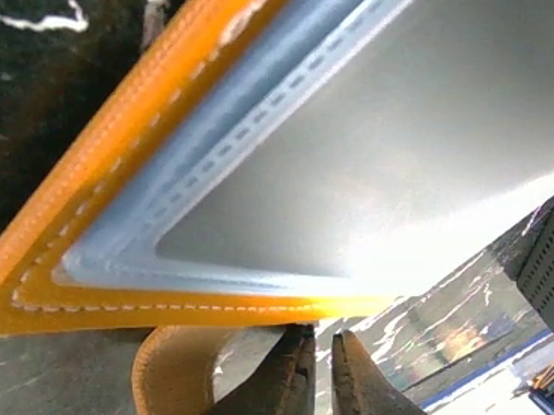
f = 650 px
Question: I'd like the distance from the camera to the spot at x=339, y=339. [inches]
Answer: 5.1 inches

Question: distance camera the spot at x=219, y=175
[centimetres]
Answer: 7.1 centimetres

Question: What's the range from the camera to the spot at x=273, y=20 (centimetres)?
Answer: 5.7 centimetres

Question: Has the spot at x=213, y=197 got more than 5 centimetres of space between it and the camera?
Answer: Yes

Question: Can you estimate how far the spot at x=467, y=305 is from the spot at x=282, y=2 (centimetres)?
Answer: 19.8 centimetres

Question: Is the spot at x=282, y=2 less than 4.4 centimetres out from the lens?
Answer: No

